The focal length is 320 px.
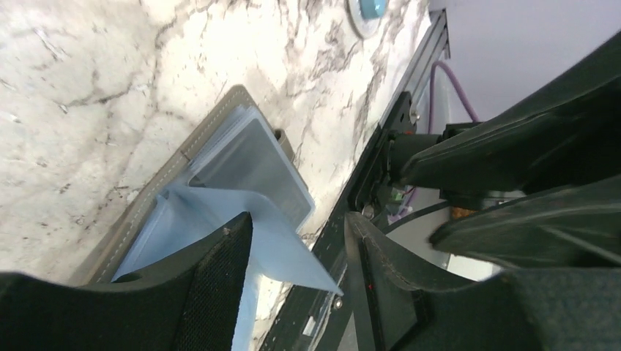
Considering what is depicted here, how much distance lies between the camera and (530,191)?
16.0cm

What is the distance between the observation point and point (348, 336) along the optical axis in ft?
1.162

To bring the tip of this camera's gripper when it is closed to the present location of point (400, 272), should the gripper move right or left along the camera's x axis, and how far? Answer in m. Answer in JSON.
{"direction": "right", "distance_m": 0.029}

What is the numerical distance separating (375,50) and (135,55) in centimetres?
26.4

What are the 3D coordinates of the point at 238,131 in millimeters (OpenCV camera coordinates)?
(-41, -27, 175)

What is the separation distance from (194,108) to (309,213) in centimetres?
11.1

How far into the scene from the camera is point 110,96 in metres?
0.135

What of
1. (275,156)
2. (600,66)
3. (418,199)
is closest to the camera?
(600,66)

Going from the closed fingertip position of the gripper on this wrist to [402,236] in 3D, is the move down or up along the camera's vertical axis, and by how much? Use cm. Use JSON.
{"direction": "down", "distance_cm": 6.7}

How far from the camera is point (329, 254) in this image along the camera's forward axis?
304 mm

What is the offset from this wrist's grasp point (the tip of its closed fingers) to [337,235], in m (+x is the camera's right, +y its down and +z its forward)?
(0.032, 0.038, 0.166)

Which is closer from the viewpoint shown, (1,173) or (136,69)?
(1,173)

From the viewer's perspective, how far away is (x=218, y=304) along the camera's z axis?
0.309 feet

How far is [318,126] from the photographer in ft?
0.881

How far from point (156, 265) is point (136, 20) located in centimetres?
11.5

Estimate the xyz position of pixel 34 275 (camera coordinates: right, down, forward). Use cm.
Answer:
(-10.6, 3.7, 11.9)

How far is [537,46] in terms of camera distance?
49.7 cm

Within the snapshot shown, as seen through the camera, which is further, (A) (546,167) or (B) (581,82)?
(A) (546,167)

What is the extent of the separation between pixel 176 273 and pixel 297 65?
0.639 ft

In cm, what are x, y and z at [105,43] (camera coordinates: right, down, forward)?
(-8.7, -5.7, 13.1)

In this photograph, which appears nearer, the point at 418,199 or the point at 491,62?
the point at 418,199

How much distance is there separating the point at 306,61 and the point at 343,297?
23.6 cm

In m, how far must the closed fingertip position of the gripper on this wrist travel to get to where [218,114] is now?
0.080

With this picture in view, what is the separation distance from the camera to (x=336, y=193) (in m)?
0.306

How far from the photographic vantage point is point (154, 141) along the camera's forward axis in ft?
0.501

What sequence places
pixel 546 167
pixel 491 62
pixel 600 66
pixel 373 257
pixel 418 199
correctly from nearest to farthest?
1. pixel 373 257
2. pixel 600 66
3. pixel 546 167
4. pixel 418 199
5. pixel 491 62

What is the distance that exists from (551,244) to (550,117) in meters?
0.051
